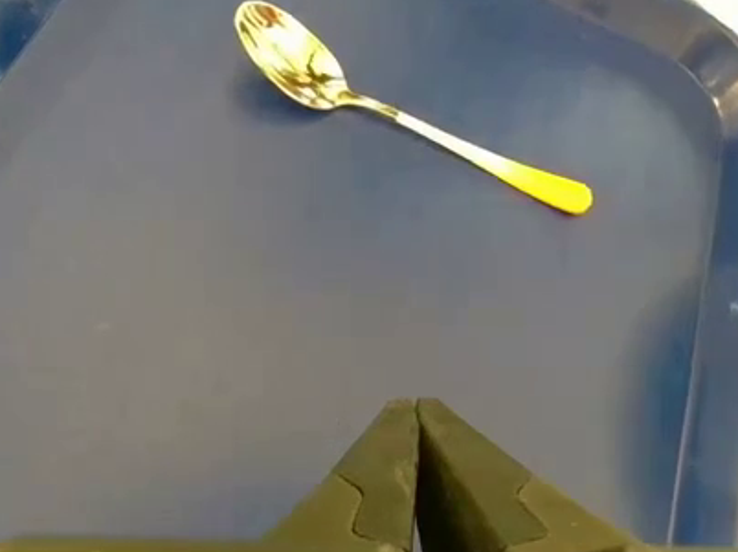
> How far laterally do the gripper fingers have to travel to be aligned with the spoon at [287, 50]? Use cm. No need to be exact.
4 centimetres to the left
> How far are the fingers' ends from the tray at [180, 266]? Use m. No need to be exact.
Approximately 0.14 metres
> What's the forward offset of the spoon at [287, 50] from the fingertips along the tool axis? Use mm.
Approximately 164 millimetres
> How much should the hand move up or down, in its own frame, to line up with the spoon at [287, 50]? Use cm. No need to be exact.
8 centimetres up
